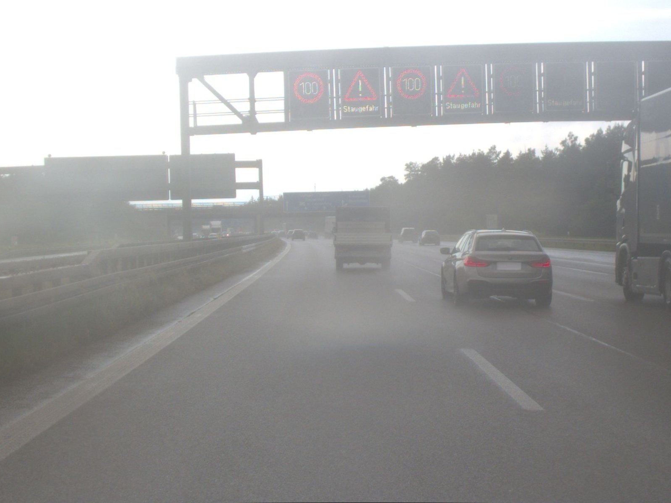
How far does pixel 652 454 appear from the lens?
9.47 metres

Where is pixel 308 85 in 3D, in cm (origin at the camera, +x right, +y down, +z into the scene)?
(-100, -609, 5316)

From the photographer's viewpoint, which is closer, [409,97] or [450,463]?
[450,463]

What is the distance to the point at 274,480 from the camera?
857cm

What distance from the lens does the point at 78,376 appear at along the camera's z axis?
14.4m

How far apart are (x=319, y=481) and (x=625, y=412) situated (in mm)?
4080

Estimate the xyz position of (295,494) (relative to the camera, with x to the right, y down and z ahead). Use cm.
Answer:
(-23, 136, 810)

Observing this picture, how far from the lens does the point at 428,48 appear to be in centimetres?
5312

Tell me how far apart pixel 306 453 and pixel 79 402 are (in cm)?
327

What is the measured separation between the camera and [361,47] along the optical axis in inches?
2089

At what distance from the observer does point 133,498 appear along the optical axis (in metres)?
7.98

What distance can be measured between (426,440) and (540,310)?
51.0 feet

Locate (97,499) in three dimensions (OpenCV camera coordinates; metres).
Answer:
(-1.31, 1.36, 7.94)

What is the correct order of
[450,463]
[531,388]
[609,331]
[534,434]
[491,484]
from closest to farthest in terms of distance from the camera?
[491,484]
[450,463]
[534,434]
[531,388]
[609,331]

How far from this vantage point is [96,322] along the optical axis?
1959 cm

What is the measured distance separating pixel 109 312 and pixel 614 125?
36074mm

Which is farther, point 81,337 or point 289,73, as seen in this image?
point 289,73

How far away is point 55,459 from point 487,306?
1646 centimetres

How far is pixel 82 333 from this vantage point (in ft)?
59.6

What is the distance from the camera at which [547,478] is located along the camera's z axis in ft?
28.4

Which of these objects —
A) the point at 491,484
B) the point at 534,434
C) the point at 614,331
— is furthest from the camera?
the point at 614,331

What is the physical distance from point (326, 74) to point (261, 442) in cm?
4381
